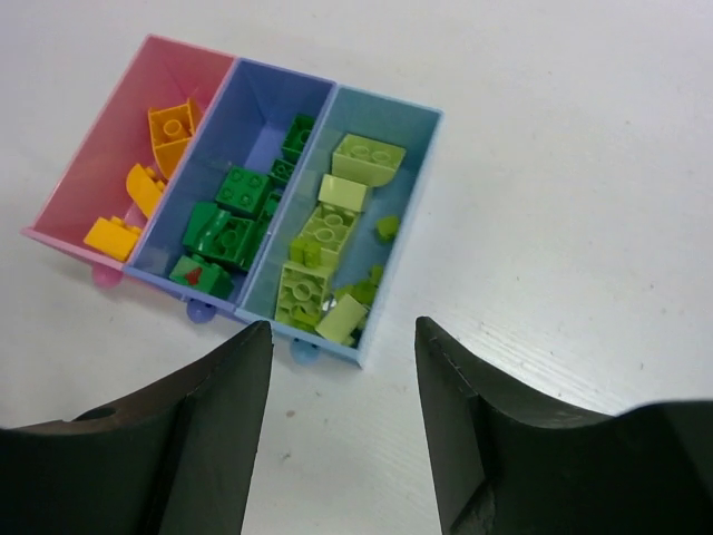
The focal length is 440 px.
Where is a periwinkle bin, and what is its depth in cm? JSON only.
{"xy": [251, 100], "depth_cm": 33.3}
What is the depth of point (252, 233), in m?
0.303
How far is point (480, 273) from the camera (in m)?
0.322
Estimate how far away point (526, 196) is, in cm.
33.9
